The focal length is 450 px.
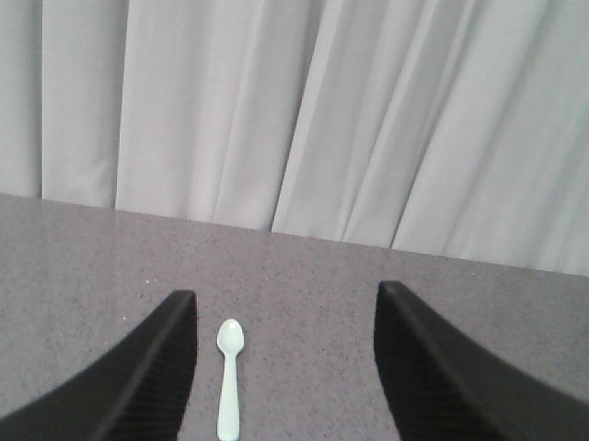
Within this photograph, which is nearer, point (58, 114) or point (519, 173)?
point (58, 114)

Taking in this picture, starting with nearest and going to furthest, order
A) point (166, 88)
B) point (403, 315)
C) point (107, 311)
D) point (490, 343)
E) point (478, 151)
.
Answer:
point (403, 315) → point (107, 311) → point (490, 343) → point (166, 88) → point (478, 151)

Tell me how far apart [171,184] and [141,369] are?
724 mm

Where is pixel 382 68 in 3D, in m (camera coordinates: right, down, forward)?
(0.148, -0.201, 0.687)

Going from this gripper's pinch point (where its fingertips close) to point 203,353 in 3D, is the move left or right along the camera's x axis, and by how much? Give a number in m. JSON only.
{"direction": "left", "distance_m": 0.096}

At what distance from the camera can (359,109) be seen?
0.721 metres

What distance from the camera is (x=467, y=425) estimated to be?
6.8 centimetres

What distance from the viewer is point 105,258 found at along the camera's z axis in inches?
26.13

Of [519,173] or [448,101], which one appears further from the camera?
[519,173]

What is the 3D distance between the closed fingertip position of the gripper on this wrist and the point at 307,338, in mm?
499

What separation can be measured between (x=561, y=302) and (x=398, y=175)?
0.352 meters

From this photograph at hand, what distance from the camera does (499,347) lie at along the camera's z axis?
64.8 cm

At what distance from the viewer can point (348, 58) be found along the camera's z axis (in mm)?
671

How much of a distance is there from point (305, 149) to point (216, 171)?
15.5 cm

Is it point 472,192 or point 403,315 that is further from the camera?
point 472,192

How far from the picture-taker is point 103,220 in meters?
0.751

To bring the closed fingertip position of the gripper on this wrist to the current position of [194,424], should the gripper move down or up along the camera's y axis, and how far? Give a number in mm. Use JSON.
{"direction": "down", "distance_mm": 194}

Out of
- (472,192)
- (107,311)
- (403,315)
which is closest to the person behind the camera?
(403,315)

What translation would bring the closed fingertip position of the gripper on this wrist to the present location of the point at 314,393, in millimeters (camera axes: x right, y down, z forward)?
(34, 189, 397)

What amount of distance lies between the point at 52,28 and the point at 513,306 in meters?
0.822

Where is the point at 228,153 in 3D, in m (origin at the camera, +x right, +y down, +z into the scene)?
(-0.092, -0.079, 0.753)

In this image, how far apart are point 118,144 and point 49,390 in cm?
40.6

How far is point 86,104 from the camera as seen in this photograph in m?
0.710

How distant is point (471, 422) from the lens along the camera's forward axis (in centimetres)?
6.7

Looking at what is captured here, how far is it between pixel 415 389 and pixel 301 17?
630mm

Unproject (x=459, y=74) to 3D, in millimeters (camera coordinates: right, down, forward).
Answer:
(268, -193, 696)

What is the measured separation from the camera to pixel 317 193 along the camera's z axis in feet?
2.599
